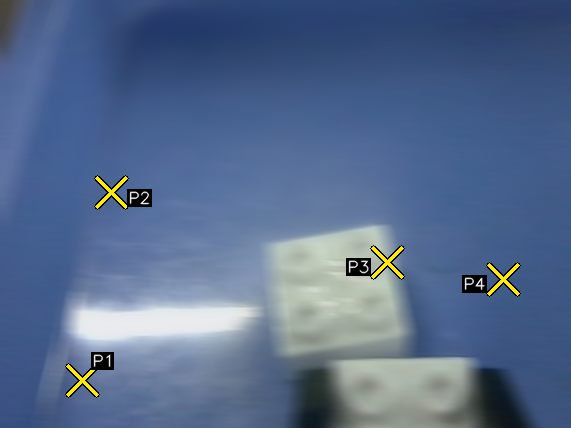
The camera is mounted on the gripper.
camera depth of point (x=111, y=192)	22.2 cm
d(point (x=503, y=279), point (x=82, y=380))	12.1 cm
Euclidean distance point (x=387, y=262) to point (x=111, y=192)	9.9 cm
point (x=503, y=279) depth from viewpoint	18.7 cm
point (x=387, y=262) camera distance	17.3 cm
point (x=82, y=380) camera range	19.0 cm
